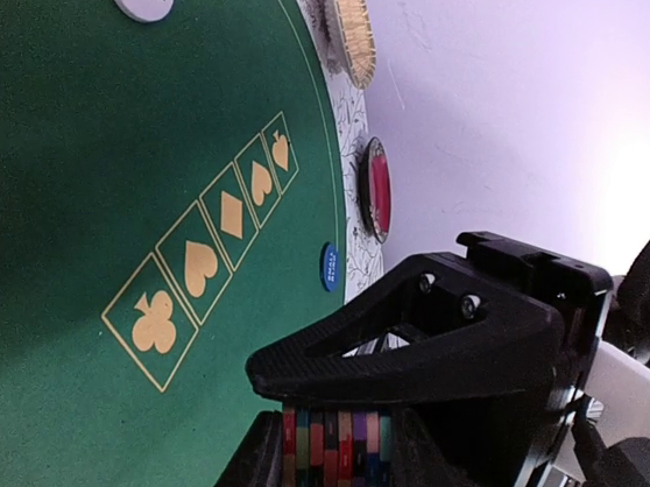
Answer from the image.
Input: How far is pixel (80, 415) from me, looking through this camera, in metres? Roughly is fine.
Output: Approx. 0.13 m
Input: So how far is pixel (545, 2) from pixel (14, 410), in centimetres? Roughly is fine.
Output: Approx. 76 cm
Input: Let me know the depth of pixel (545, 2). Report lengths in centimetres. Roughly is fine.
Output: Approx. 50 cm
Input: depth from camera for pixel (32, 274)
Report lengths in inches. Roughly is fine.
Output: Approx. 5 in
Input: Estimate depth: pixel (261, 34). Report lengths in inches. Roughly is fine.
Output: Approx. 11 in
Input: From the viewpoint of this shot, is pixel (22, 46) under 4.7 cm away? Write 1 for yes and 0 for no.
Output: 0
